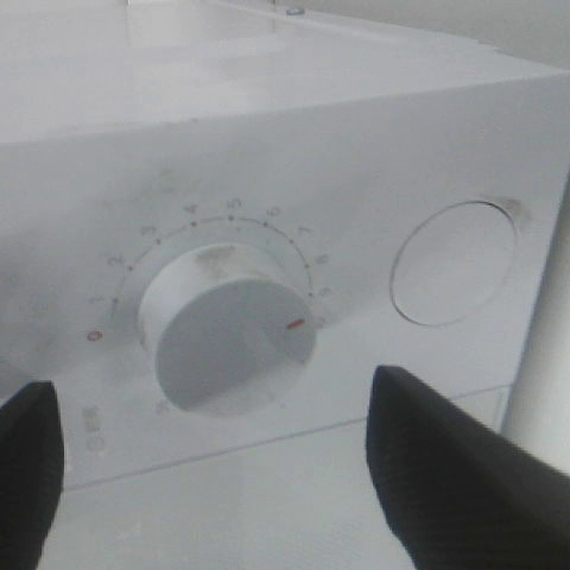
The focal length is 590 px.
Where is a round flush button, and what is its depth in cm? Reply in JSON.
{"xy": [454, 265], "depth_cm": 14.9}
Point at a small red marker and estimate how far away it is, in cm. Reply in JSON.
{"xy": [296, 324], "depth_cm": 12.7}
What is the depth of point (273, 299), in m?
0.122
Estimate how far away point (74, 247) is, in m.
0.124
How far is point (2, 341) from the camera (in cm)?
13.0
